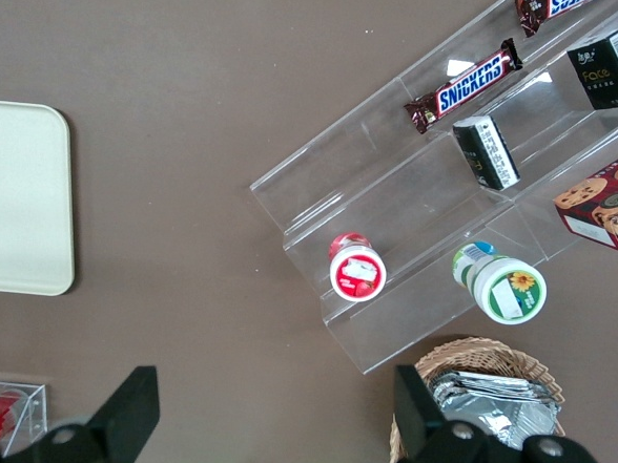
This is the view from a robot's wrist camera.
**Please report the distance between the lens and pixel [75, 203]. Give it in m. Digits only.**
0.555

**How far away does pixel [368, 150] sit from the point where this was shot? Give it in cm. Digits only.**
54.0

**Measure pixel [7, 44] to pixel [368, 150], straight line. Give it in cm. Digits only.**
48.6

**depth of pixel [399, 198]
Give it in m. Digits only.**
0.476

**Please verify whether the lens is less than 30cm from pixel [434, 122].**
no

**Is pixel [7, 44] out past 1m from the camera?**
no

